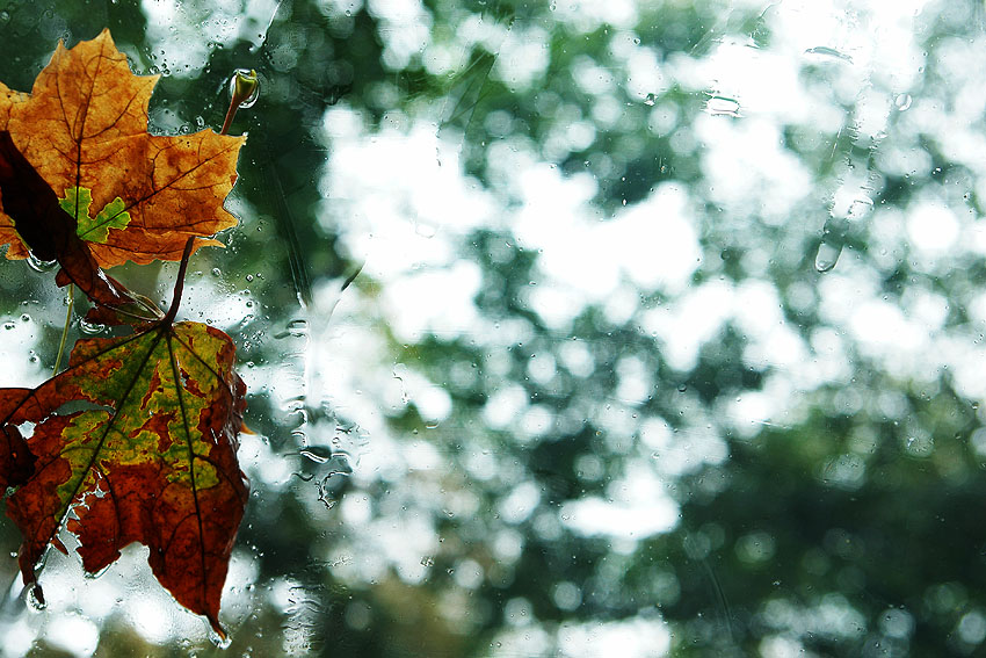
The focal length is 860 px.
Query: depth from camera for the leaf stem near (65, 329)
Use cm.
Result: 26.9 cm.
